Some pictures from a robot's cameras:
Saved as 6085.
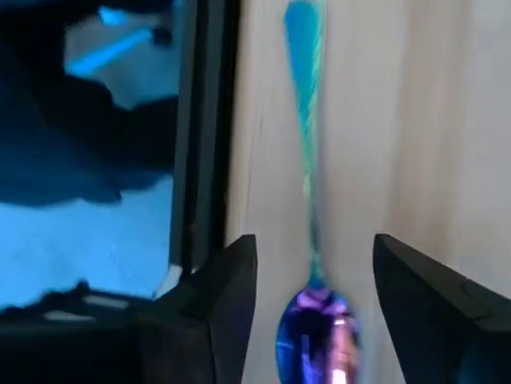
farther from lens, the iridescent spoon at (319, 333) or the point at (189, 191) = The point at (189, 191).
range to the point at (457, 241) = 0.14 m.
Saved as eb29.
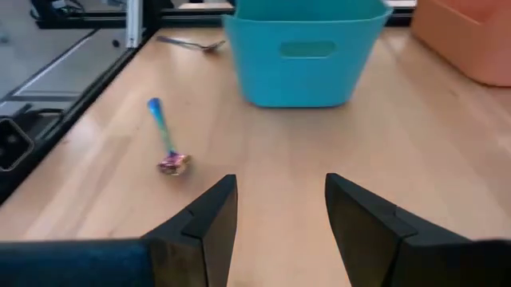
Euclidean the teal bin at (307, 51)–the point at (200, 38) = 0.34 m.
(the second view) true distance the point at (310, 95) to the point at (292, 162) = 0.10 m.
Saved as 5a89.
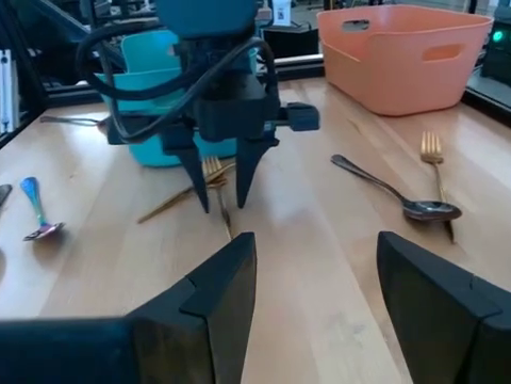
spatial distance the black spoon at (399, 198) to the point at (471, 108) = 0.29 m.
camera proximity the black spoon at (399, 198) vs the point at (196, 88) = The point at (196, 88).
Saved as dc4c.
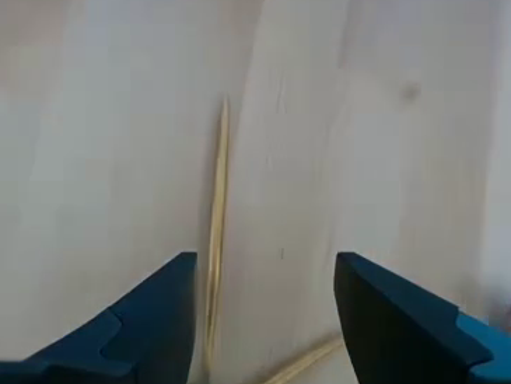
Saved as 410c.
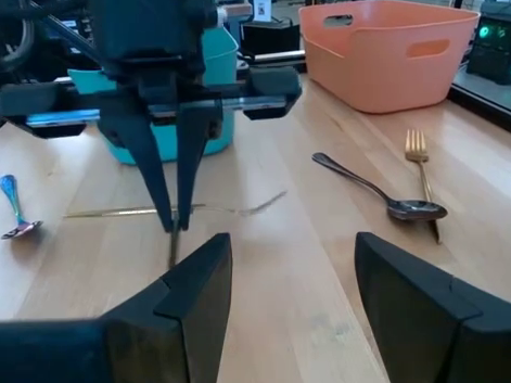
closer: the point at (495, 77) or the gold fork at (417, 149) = The gold fork at (417, 149).
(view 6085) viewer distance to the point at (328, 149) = 0.15 m.
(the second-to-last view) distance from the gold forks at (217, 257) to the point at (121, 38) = 0.12 m.
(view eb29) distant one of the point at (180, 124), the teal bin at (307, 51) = The point at (180, 124).
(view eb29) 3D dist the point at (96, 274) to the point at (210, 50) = 0.51 m.
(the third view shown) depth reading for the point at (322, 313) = 0.23 m.
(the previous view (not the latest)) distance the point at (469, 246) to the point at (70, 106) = 0.22 m.
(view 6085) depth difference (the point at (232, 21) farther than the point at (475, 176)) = 0.03 m.
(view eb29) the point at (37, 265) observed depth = 0.04 m.
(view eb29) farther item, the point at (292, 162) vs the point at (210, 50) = The point at (210, 50).
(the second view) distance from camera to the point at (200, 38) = 0.55 m.
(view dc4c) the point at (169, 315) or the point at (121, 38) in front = The point at (169, 315).
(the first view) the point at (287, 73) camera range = 0.16 m.
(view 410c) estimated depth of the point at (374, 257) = 0.09 m.
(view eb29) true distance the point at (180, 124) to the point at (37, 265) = 0.31 m.
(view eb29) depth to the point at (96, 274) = 0.04 m.
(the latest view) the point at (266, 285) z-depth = 0.26 m.
